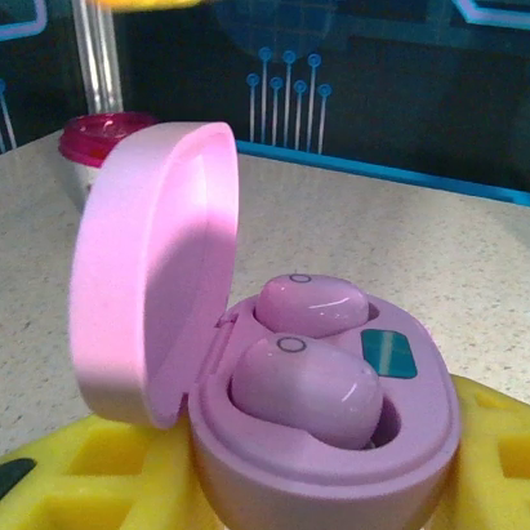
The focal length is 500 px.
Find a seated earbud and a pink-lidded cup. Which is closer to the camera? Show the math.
Seated earbud: pixel (298, 382), depth ≈ 5.7 cm
Pink-lidded cup: pixel (89, 137), depth ≈ 43.8 cm
Comparison: 5.7 < 43.8
Closer: seated earbud
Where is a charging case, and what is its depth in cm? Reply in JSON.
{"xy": [157, 343], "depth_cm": 7.3}
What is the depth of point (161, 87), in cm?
78.6
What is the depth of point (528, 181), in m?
0.68
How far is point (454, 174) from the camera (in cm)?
70.5
